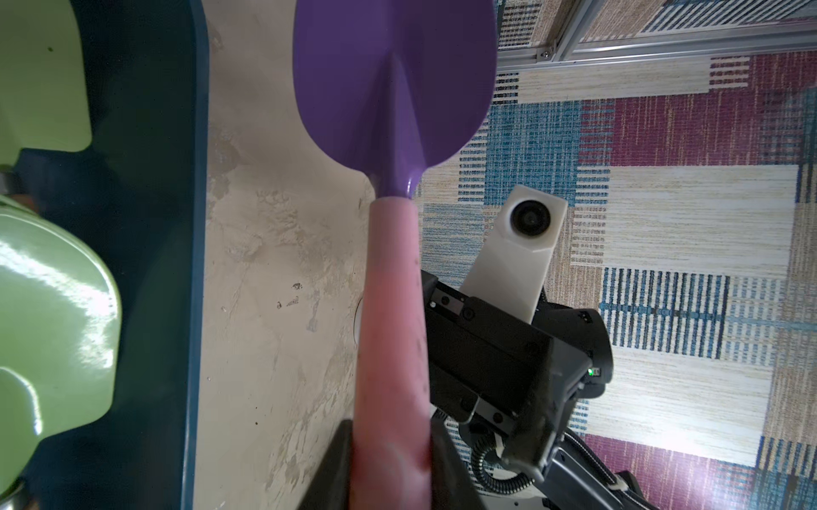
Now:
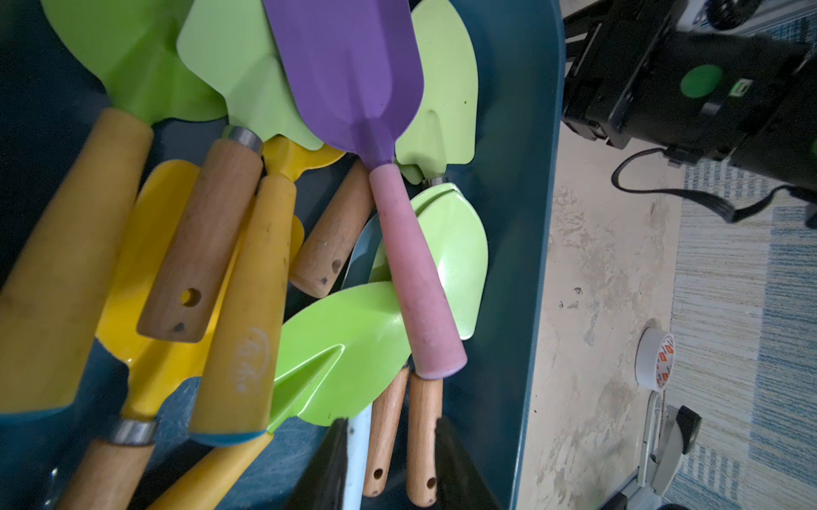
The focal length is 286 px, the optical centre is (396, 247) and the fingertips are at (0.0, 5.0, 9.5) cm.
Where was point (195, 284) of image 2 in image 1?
out of view
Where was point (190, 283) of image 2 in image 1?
out of view
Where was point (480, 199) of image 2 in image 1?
[116, 209]
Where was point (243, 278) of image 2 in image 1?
out of view
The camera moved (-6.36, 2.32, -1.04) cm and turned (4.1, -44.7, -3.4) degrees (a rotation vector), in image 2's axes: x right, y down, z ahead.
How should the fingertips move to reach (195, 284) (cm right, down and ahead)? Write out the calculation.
Match in image 1: out of view, so can't triangulate
Depth by eye ≈ 11.3 cm
Right of the camera = (x - centre x) × depth / focal length = (195 - 396) × 11.3 / 286 = -7.9 cm
Down from the camera = (y - centre y) × depth / focal length = (284 - 247) × 11.3 / 286 = 1.5 cm
Offset = (right, down, depth) - fingertips = (-7.9, 1.5, 11.3) - (0.0, 5.0, 9.5) = (-7.9, -3.5, 1.8) cm
Is that point where the fingertips would close? no
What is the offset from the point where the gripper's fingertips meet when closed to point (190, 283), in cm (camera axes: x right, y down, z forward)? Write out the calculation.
Match in image 1: out of view, so can't triangulate
Depth by eye ≈ 11.2 cm
Right of the camera = (x - centre x) × depth / focal length = (190 - 396) × 11.2 / 286 = -8.1 cm
Down from the camera = (y - centre y) × depth / focal length = (283 - 247) × 11.2 / 286 = 1.4 cm
Offset = (right, down, depth) - fingertips = (-8.1, 1.4, 11.2) - (0.0, 5.0, 9.5) = (-8.1, -3.6, 1.7) cm
Is that point where the fingertips would close? no
